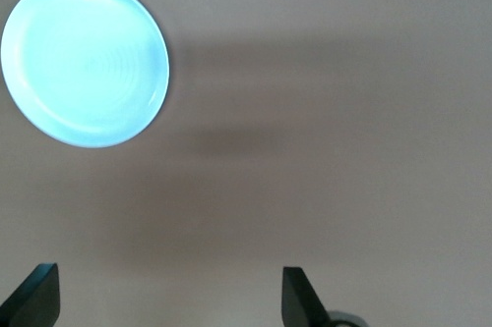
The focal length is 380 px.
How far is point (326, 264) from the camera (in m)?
0.511
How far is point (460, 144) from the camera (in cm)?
44.4
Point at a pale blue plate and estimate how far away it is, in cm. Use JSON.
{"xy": [84, 53], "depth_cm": 42.5}
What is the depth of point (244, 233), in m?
0.500
